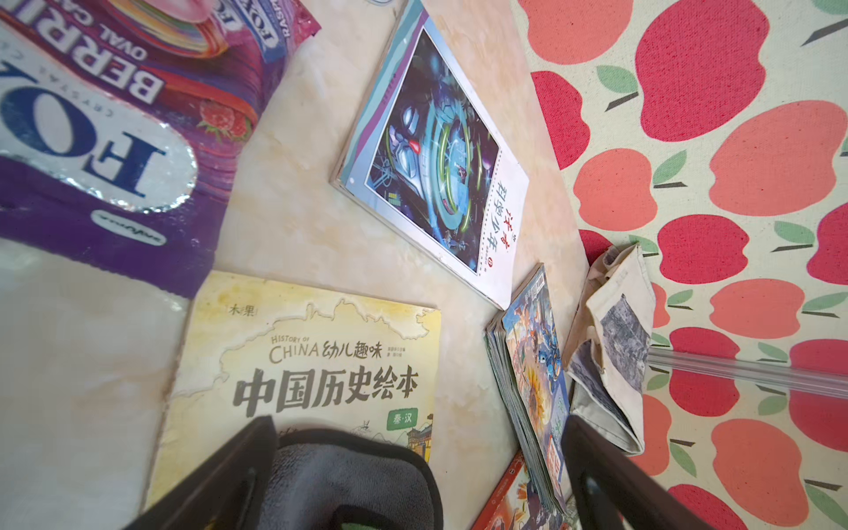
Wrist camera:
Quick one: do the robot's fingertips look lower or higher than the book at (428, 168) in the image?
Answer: lower
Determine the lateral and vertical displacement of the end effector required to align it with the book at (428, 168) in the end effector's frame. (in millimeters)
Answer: right 9 mm / up 36 mm
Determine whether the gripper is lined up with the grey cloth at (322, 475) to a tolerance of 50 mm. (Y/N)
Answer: N
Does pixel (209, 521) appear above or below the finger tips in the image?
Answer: below
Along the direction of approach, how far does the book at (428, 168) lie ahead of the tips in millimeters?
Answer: about 214 mm
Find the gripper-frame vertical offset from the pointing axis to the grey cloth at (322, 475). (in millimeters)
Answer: down 106 mm
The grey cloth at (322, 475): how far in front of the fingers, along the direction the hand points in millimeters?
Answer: about 45 mm
